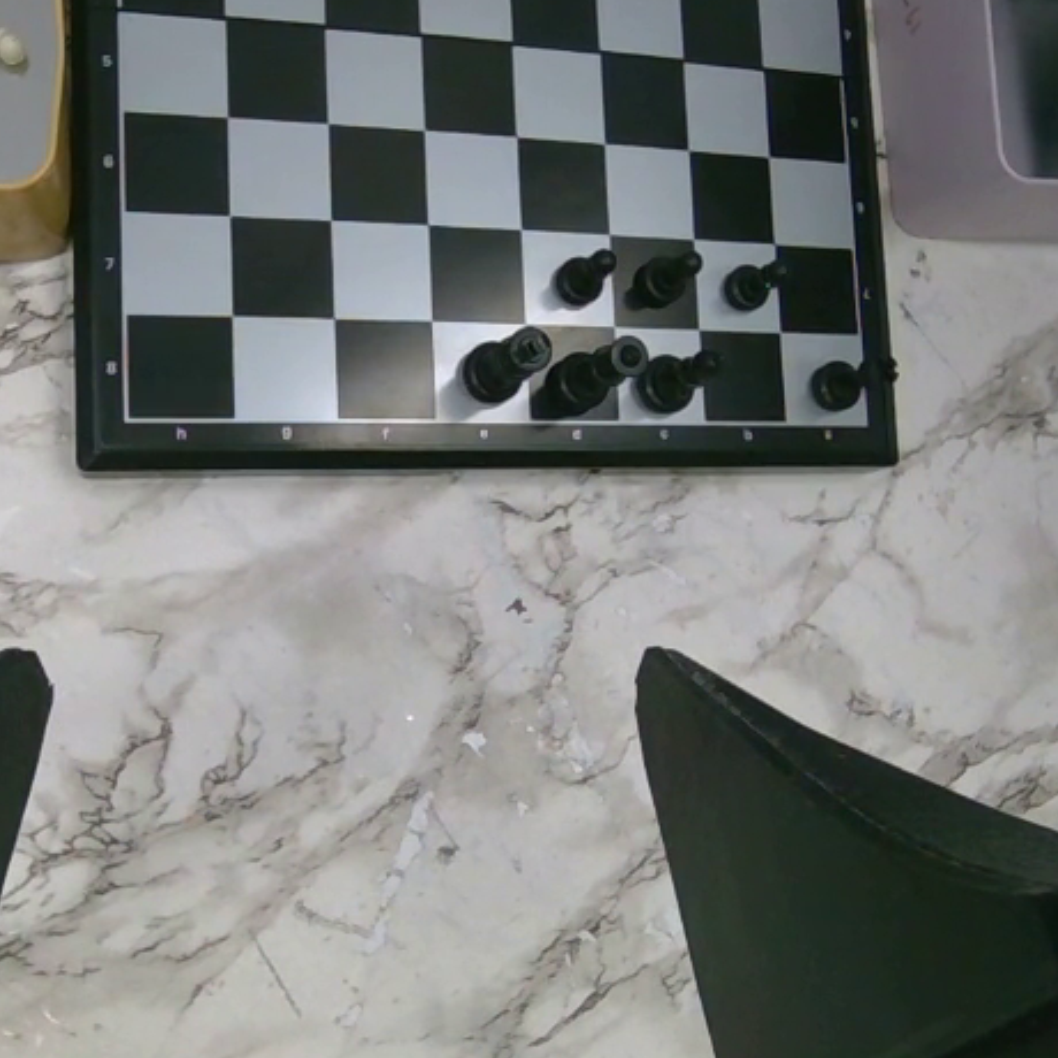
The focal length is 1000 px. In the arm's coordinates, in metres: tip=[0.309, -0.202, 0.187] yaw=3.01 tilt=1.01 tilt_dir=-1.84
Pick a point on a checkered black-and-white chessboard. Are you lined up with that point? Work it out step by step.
Checkered black-and-white chessboard: at (320, 166)
Spot straight below the gripper: (245, 668)
Error right in the picture ≈ 0.020 m
Error up in the picture ≈ 0.157 m
Picture right, in the arm's axes = (cos(yaw), sin(yaw)) = (cos(3.01), sin(3.01)) = (-0.991, 0.131)
Picture up, in the arm's axes = (-sin(yaw), cos(yaw)) = (-0.131, -0.991)
Move = error right × picture right + error up × picture up = 0.020 × (-0.991, 0.131) + 0.157 × (-0.131, -0.991) = (-0.040, -0.153) m
Target = tip + move = (0.309, -0.202) + (-0.040, -0.153) = (0.269, -0.355) m
Length of the move = √((-0.040)² + (-0.153)²) = 0.158 m
Lined up (within 0.02 m)? 0.158 ≥ 0.02, so no
